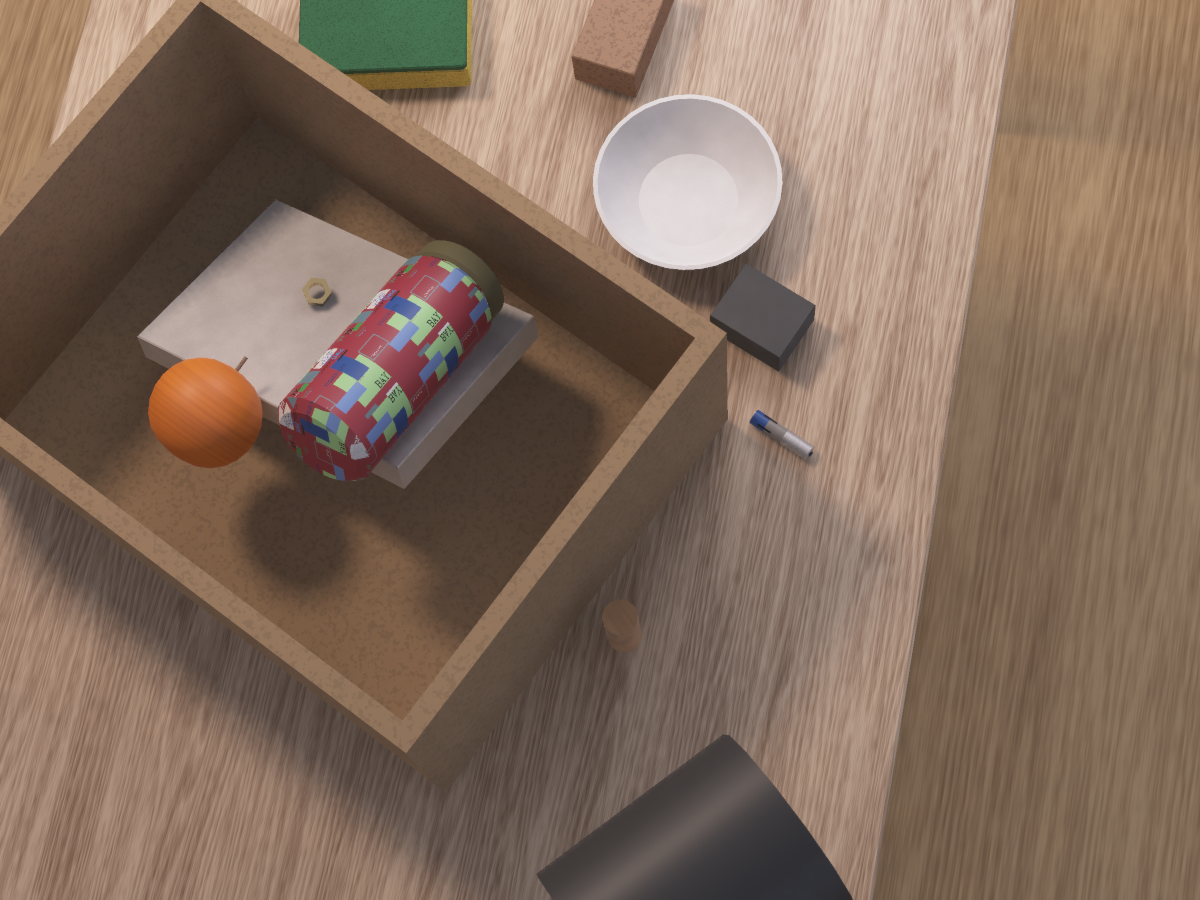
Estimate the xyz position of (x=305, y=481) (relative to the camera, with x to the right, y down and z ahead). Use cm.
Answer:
(-19.2, 2.1, 142.0)

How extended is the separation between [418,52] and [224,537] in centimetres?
35.0

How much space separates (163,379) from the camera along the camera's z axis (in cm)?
131.3

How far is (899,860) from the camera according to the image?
6.530ft

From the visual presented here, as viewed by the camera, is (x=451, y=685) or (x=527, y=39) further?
(x=527, y=39)

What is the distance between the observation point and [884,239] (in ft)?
4.74

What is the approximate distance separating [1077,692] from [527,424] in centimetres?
81.3

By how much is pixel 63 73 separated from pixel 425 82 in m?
0.90

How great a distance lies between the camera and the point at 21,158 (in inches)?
88.20

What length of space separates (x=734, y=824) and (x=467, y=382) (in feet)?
1.51

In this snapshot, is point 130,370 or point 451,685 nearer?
point 451,685

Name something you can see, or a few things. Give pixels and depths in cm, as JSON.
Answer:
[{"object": "block", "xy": [763, 317], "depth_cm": 140.4}, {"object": "nut", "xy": [314, 283], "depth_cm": 138.3}]

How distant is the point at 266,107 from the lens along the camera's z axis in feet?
4.77

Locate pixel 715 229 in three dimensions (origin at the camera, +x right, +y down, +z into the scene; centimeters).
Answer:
(7.7, -14.7, 145.0)

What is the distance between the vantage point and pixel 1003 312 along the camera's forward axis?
6.990 feet

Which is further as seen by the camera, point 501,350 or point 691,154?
point 691,154

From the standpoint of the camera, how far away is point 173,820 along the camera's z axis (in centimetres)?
136.6

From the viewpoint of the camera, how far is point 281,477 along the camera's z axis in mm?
1421
